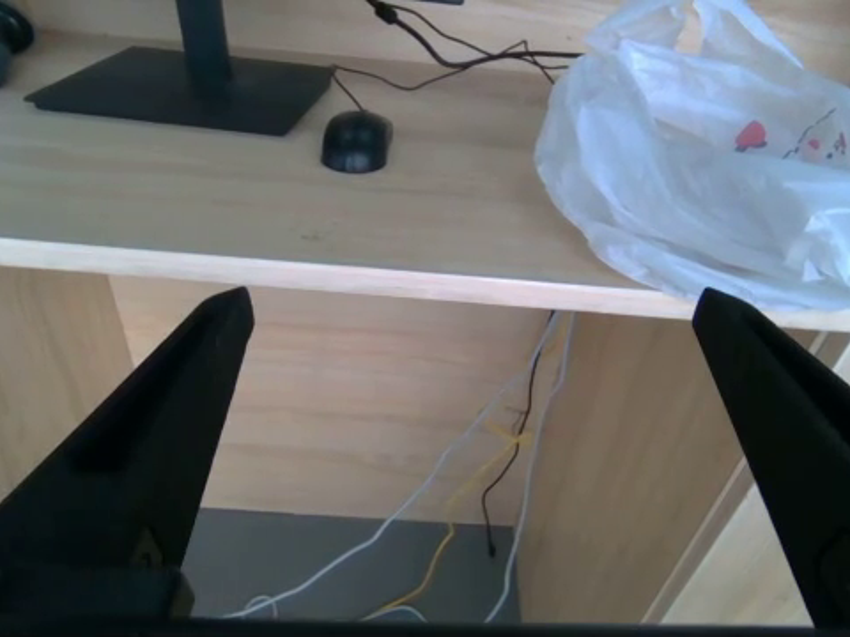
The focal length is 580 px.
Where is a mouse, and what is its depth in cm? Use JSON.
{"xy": [358, 131], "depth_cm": 46.1}
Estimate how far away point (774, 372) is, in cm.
10.0
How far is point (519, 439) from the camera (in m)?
1.067
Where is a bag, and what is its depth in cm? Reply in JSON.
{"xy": [741, 183], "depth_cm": 27.8}
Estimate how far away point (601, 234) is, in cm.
34.7
